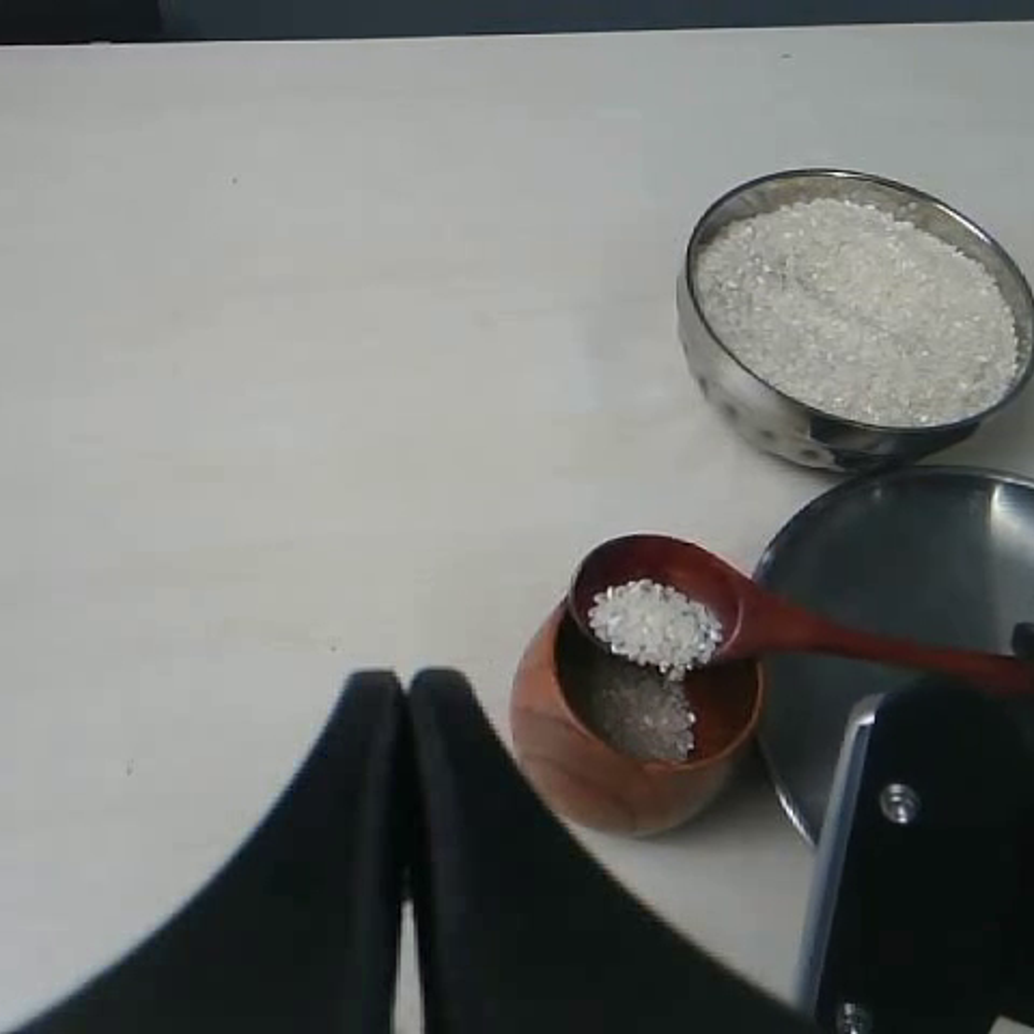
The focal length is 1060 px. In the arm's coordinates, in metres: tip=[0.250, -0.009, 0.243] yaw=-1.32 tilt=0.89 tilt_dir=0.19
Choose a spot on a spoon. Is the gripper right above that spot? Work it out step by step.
Spoon: pixel (785, 625)
Spot straight below the gripper: (331, 974)
Offset right in the picture ~ 0.133 m
Offset up in the picture ~ 0.091 m
Picture right, in the arm's axes = (cos(yaw), sin(yaw)) = (cos(-1.32), sin(-1.32)) = (0.248, -0.969)
Picture up, in the arm's axes = (-sin(yaw), cos(yaw)) = (0.969, 0.248)
Move = offset right * picture right + offset up * picture up = 0.133 * (0.248, -0.969) + 0.091 * (0.969, 0.248) = (0.121, -0.106) m
Goal = tip + move = (0.250, -0.009) + (0.121, -0.106) = (0.371, -0.115) m
Length of the move = sqrt(0.121**2 + (-0.106)**2) = 0.161 m
Lined up (within 0.02 m)? 0.161 >= 0.02, so no
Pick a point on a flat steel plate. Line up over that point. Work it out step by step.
Flat steel plate: pixel (925, 584)
Spot straight below the gripper: (331, 974)
Offset right in the picture ~ 0.228 m
Offset up in the picture ~ 0.142 m
Picture right, in the arm's axes = (cos(yaw), sin(yaw)) = (cos(-1.32), sin(-1.32)) = (0.248, -0.969)
Picture up, in the arm's axes = (-sin(yaw), cos(yaw)) = (0.969, 0.248)
Move = offset right * picture right + offset up * picture up = 0.228 * (0.248, -0.969) + 0.142 * (0.969, 0.248) = (0.194, -0.186) m
Goal = tip + move = (0.250, -0.009) + (0.194, -0.186) = (0.444, -0.195) m
Length of the move = sqrt(0.194**2 + (-0.186)**2) = 0.269 m
Lined up to begin with (within 0.02 m)? 0.269 >= 0.02, so no
